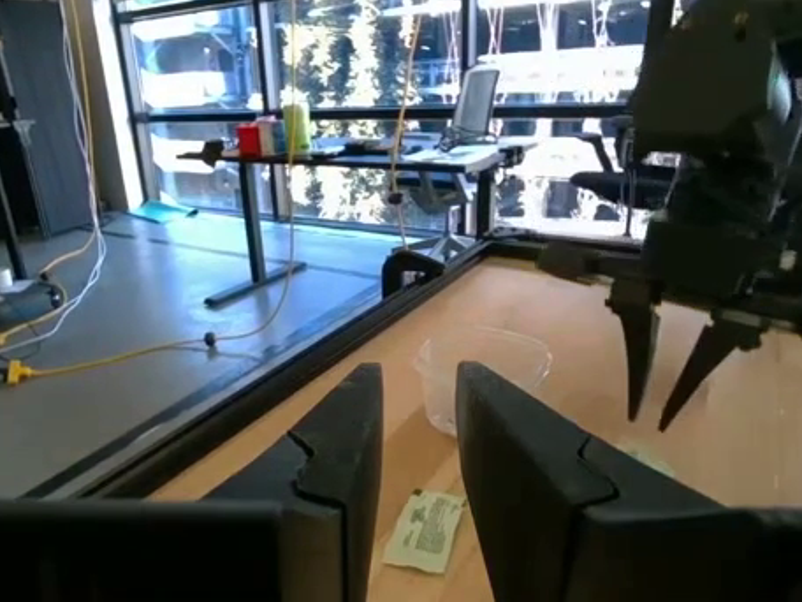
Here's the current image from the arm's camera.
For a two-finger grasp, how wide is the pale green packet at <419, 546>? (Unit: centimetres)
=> 3.2
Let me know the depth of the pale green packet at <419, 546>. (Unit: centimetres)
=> 31.2
